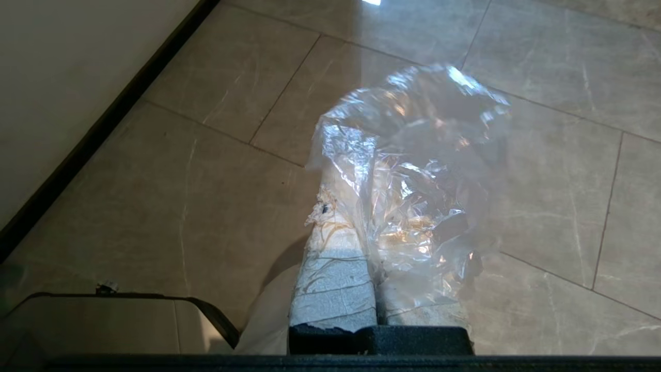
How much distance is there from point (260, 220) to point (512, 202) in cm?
57.1

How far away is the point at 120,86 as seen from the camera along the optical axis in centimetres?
86.6

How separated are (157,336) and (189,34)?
2.958 feet

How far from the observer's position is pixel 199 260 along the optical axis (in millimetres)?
730

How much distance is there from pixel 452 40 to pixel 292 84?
1.563 feet

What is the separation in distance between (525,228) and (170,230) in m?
0.795

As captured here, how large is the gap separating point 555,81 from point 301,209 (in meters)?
0.746

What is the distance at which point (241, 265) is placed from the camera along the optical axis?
0.720 meters

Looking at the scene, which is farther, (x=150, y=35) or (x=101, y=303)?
(x=150, y=35)

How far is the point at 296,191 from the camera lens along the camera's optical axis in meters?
0.782

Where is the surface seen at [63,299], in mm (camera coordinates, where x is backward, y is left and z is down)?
(-426, 346, 144)

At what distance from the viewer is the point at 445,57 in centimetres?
92.0

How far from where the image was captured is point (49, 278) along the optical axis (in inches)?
28.79

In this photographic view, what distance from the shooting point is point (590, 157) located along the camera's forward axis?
774 millimetres

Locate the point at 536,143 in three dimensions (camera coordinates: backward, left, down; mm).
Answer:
(-797, -500, -107)

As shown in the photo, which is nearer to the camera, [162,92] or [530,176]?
[530,176]

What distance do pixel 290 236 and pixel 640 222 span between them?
76.1 centimetres

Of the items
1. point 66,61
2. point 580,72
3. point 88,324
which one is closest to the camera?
point 88,324

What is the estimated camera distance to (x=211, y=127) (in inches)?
34.18

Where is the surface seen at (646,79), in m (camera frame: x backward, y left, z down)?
(-0.854, -0.825, -0.282)

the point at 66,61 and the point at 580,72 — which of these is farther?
the point at 580,72

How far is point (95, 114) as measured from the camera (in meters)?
0.833

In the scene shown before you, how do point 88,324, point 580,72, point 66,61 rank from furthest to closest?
1. point 580,72
2. point 66,61
3. point 88,324
